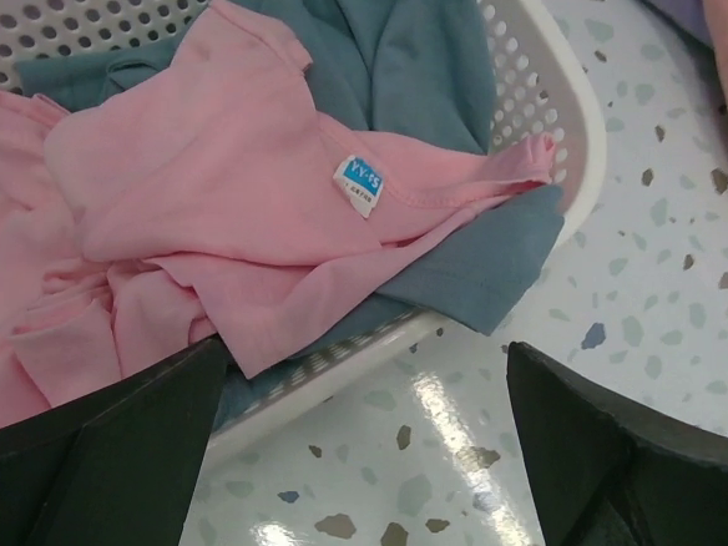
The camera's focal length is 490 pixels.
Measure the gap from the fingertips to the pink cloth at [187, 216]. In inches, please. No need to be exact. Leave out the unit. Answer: 4
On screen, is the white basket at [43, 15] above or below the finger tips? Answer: above
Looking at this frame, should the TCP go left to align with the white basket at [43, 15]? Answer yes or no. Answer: yes
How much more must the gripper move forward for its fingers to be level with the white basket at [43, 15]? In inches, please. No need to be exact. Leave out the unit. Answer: 7
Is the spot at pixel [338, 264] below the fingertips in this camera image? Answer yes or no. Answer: no
